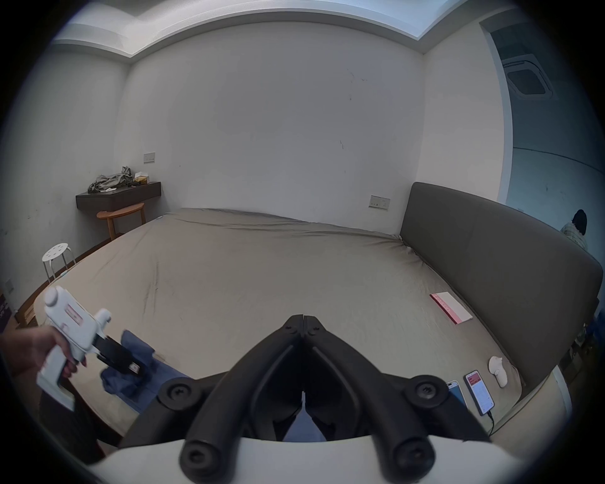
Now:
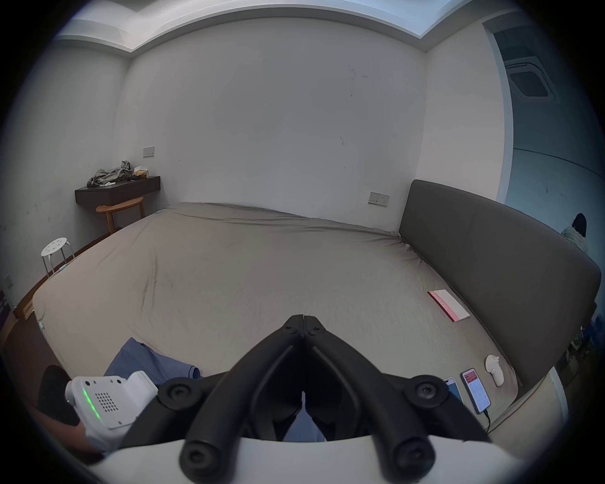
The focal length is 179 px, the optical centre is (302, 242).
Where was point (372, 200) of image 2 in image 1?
[372, 203]
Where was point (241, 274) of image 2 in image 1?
[242, 280]
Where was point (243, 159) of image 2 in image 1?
[244, 164]
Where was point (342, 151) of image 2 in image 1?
[341, 155]
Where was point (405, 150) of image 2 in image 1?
[405, 153]
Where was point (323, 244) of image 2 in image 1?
[324, 248]
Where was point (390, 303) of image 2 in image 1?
[393, 307]
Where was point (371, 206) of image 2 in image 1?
[371, 210]
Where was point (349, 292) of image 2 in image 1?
[351, 297]
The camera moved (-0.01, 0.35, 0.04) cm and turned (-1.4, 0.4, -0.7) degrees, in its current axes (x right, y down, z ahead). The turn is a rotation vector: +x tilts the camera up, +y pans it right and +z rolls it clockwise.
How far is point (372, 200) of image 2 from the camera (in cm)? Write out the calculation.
Match in image 1: (372, 203)
Lens distortion: small
With the camera's turn undone = (372, 203) rotated by (1.4, -0.4, 0.7) degrees = (371, 199)
Disparity in x = 371 - 372 = -1 px, too small to triangulate
Estimated depth ≈ 137.5 cm
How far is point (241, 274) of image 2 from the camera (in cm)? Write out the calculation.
Match in image 1: (242, 280)
Lens distortion: small
With the camera's turn undone = (242, 280) rotated by (1.4, -0.4, 0.7) degrees = (240, 275)
Disparity in x = 240 - 241 = -1 px, too small to triangulate
Estimated depth ≈ 64.0 cm
